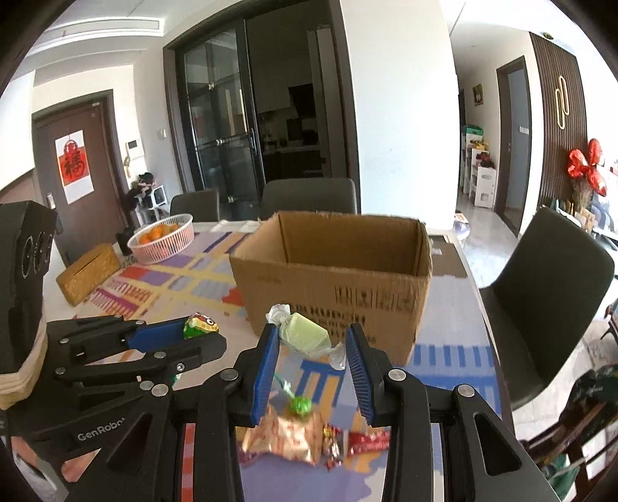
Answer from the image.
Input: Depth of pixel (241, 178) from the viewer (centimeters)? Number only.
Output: 176.1
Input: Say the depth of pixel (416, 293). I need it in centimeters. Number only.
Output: 20.9
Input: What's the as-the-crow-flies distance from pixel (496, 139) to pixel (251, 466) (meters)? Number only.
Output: 3.866
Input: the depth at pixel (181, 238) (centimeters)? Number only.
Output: 66.9
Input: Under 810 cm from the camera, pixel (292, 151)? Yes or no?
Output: Yes.
